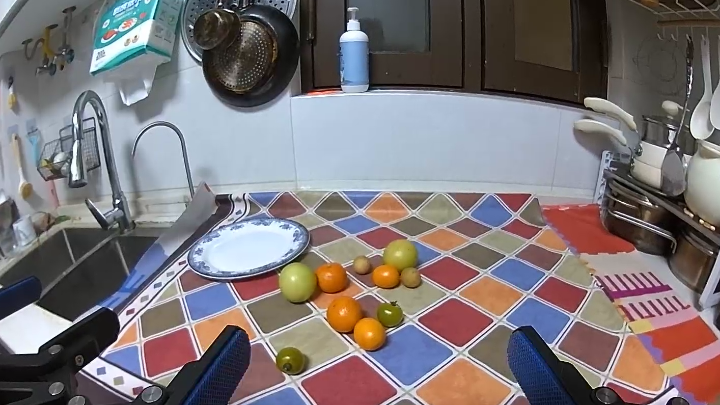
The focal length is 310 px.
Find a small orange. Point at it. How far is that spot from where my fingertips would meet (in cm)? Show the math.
Where the fingertips would meet: at (381, 320), depth: about 12.9 cm
Small orange: at (369, 334), depth: about 30.9 cm
Forward = object depth - fingertip depth = 30.9 - 12.9 = 18.0 cm
Right of the fingertips: about -1.0 cm
Down from the fingertips: about 6.6 cm
Distance = sqrt(forward^2 + right^2 + down^2) = sqrt(18.0^2 + (-1.0)^2 + 6.6^2) = 19.2 cm
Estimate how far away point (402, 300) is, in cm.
39.6
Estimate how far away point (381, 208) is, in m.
0.649
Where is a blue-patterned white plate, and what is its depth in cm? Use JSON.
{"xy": [245, 247], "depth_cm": 52.1}
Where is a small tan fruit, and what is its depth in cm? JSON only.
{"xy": [409, 277], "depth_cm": 41.4}
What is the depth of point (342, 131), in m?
0.627
